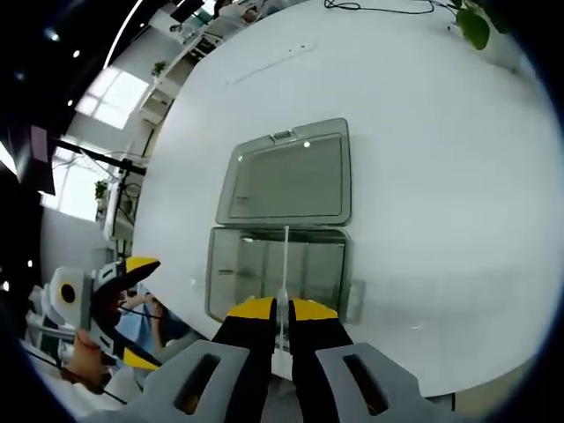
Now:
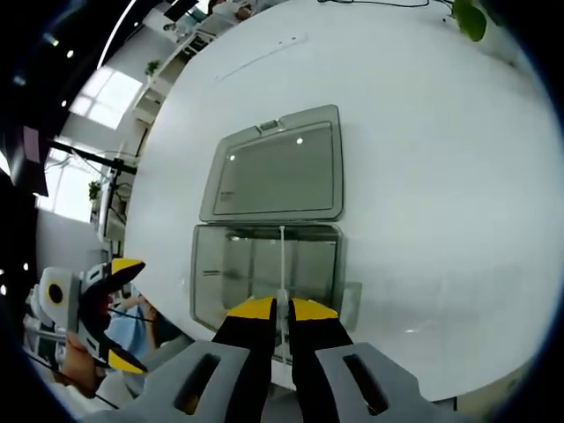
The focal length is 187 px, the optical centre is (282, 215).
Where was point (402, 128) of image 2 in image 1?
[406, 139]
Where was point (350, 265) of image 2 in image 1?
[356, 267]
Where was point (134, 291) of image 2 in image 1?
[141, 289]
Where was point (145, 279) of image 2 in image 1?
[155, 278]
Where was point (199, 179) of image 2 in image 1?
[212, 182]
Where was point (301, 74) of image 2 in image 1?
[311, 83]
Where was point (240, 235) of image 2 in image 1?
[253, 237]
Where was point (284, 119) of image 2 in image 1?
[296, 130]
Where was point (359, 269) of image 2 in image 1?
[365, 270]
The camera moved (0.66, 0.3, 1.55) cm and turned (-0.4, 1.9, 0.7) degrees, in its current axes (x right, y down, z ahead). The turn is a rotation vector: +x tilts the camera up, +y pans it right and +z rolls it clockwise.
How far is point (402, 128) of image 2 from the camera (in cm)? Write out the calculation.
Match in image 1: (406, 139)
Lens distortion: too large to triangulate
Depth ≈ 14.7 cm
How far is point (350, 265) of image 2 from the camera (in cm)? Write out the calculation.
Match in image 1: (356, 267)
Lens distortion: too large to triangulate
Depth ≈ 15.5 cm
